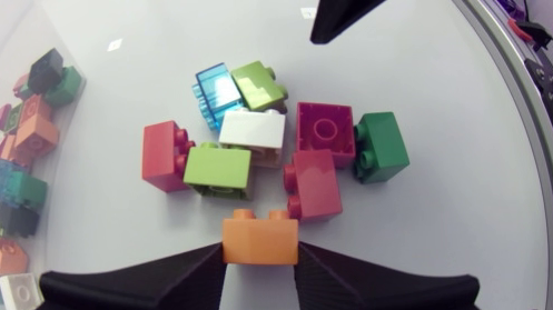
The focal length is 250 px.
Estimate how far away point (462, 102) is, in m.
0.15
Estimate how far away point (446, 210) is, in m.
0.13
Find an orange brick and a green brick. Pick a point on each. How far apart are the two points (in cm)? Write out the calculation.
Orange brick: pixel (260, 240), depth ≈ 10.4 cm
Green brick: pixel (216, 176), depth ≈ 11.9 cm
Difference in the image plane ≈ 3.4 cm
Depth difference = 11.9 − 10.4 = 1.5 cm
Straight-line distance = √(difference in the image plane² + depth difference²) = √(3.4² + 1.5²) = 3.7 cm
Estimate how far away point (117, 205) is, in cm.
15.2
